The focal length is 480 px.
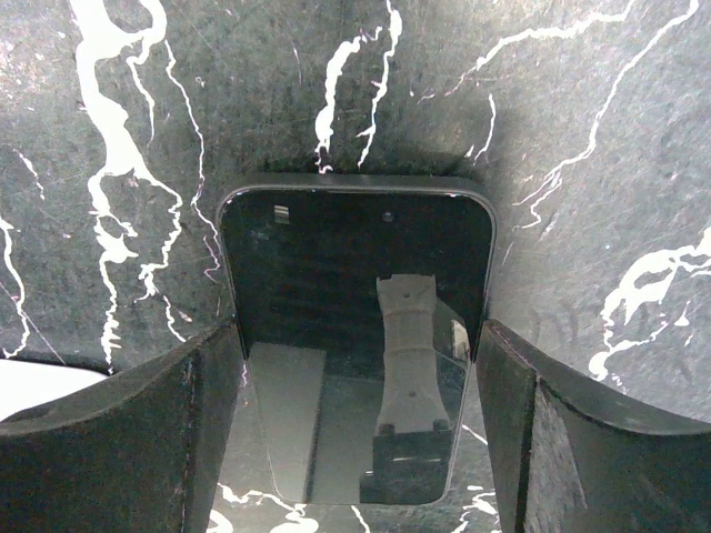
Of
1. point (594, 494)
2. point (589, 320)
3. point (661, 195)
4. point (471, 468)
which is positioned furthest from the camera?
point (471, 468)

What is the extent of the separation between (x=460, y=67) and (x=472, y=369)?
86mm

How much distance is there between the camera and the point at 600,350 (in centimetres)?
15.4

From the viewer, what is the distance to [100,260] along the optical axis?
0.143 m

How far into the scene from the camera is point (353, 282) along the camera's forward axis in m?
0.127

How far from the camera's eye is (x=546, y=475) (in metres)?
0.079

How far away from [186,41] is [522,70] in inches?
2.96

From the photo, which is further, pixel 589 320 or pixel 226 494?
pixel 226 494

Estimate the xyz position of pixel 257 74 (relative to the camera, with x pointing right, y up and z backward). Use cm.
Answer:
(-2.2, 4.3, -11.1)

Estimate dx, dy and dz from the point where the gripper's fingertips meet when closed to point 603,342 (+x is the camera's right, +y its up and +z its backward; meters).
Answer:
(0.080, -0.006, -0.003)

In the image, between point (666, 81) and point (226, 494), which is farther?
point (226, 494)

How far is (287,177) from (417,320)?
0.051 meters

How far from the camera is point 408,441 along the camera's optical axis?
16.1 centimetres

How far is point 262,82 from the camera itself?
11.2cm

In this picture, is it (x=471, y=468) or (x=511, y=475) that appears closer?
(x=511, y=475)

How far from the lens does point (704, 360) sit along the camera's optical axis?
0.155 meters

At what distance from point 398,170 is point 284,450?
10.8 cm

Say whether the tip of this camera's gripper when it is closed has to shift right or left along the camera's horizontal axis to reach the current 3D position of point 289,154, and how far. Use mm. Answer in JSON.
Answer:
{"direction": "left", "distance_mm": 18}

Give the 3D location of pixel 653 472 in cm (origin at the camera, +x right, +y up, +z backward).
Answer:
(3.2, -2.2, -4.9)

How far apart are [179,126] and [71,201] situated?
39 mm

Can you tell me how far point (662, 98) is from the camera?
4.27 inches

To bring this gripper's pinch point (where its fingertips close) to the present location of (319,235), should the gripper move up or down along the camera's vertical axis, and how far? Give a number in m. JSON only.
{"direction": "up", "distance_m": 0.027}

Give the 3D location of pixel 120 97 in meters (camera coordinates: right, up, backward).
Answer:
(-0.055, 0.040, -0.116)

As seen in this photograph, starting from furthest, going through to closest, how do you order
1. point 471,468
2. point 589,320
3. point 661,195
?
point 471,468, point 589,320, point 661,195

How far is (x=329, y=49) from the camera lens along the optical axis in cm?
10.7

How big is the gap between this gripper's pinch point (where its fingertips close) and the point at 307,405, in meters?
0.032

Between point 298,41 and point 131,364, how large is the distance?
120 millimetres
